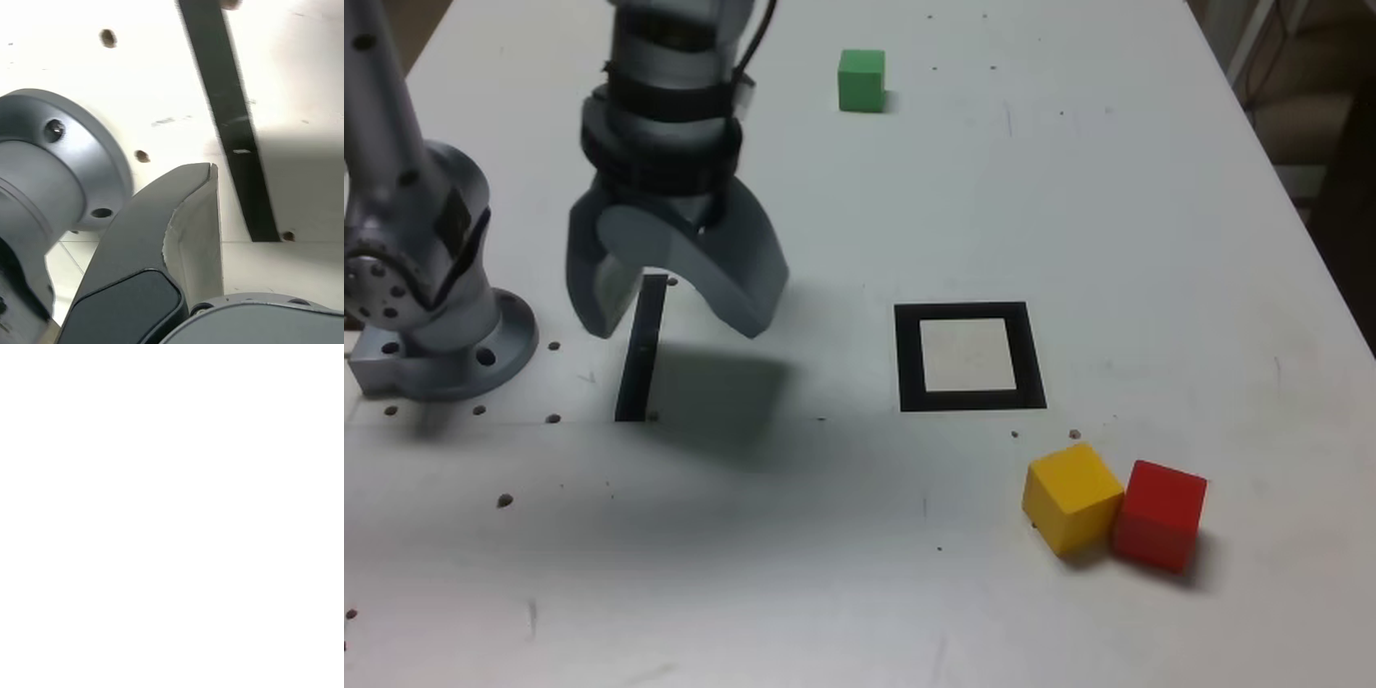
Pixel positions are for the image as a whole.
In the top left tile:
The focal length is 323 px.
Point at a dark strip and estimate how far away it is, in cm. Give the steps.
Position in the image: (229, 121)
Opposite edges: (214, 124), (248, 114)
Apparent size = √((248 - 214)² + (124 - 114)²) = 35 px
Real size ≈ 1.9 cm
Distance = focal length · real size / apparent size = 323 · 1.9 / 35 = 17.5 cm
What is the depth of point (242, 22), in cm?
13.6
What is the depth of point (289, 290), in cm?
23.6
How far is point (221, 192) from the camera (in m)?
0.20
